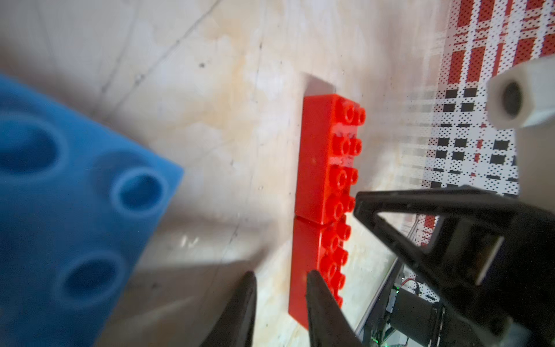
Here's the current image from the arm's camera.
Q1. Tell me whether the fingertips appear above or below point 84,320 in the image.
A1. above

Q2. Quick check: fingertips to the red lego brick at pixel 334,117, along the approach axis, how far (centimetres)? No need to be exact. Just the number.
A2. 3

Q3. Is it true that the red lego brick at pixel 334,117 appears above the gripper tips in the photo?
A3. yes

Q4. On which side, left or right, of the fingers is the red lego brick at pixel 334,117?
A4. right

